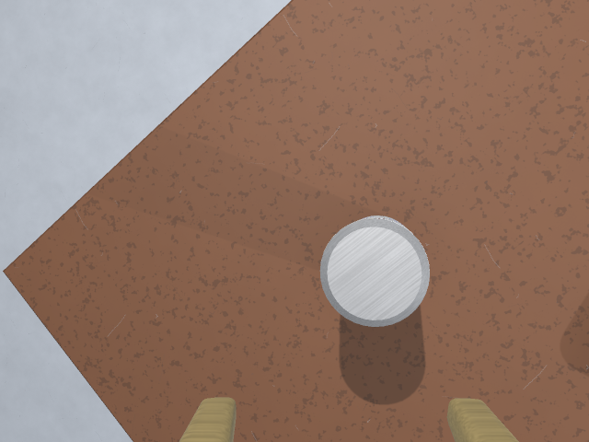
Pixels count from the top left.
Could you tell me how far to the left or right the can located at x=375, y=272 is from the fingers? 3.1 cm to the right or so.
Say the depth of the can located at x=375, y=272. Looks like 26.0 cm.
How far off is the surface at x=518, y=132 from the fingertips in each gripper direction? About 14.9 cm to the right, 0.5 cm up and 27.8 cm forward.
how far is the surface at x=486, y=220 off the gripper centerline, left or right? It's 12.8 cm to the right.
remaining TCP advance to the surface at x=486, y=220? I'd say 26.2 cm.
How far sideways must you move the gripper to be aligned with the surface at x=550, y=345? 17.0 cm to the right, approximately.
